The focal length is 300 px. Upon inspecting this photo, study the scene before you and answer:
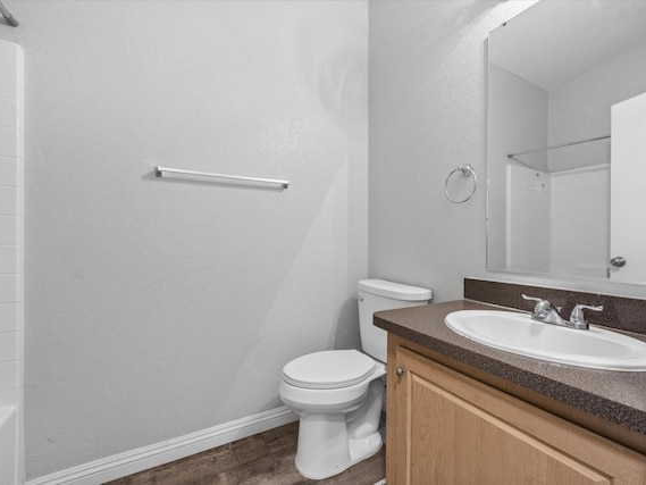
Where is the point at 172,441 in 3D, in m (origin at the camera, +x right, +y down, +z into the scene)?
(-0.70, 0.92, 1.45)

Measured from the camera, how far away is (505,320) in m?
0.99

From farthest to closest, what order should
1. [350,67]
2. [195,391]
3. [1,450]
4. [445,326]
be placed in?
[350,67] > [195,391] > [1,450] > [445,326]

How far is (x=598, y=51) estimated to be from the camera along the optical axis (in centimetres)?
95

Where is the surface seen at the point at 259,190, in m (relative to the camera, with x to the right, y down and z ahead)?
(-0.33, -0.27, 1.62)

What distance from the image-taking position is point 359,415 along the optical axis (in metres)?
1.53

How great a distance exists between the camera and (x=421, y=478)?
2.87 feet

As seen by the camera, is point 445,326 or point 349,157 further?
point 349,157

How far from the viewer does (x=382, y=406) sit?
1611mm

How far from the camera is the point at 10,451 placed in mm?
1144

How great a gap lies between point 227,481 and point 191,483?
0.15m

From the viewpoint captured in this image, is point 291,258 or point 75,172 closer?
point 75,172

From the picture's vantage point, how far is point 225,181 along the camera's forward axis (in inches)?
60.4

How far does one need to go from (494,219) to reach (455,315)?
0.50 meters

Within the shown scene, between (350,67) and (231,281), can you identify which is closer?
(231,281)

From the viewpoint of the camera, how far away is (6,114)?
116cm

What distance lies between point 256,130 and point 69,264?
100 cm

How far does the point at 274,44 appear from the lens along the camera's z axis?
165cm

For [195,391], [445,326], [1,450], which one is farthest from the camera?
[195,391]

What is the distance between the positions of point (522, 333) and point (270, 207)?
4.12 ft

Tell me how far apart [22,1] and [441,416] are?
2.02 metres

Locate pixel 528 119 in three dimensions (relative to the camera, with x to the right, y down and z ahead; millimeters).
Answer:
(800, -476, 1135)

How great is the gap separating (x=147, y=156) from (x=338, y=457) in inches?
62.3
